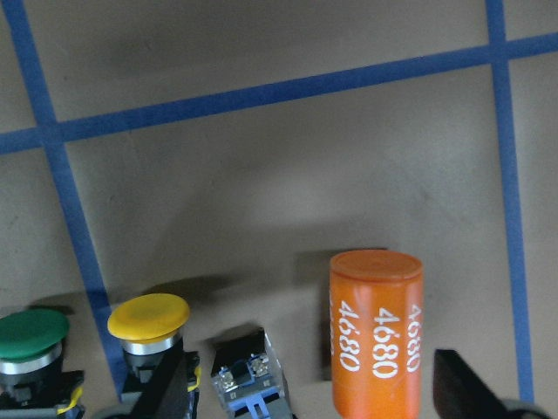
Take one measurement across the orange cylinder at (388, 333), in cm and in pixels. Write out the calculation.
True size ≈ 4.5 cm
Edges: (330, 333), (422, 333)
Apparent size = 422 − 330 = 92 px
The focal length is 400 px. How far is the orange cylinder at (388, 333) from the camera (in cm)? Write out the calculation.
Depth = focal length × true size / apparent size = 400 × 4.5 / 92 = 19.6 cm
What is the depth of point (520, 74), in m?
0.218
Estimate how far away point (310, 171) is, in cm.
21.5
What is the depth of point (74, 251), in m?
0.211
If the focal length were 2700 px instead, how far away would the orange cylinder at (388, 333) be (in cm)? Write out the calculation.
Depth = focal length × true size / apparent size = 2700 × 4.5 / 92 = 132.1 cm
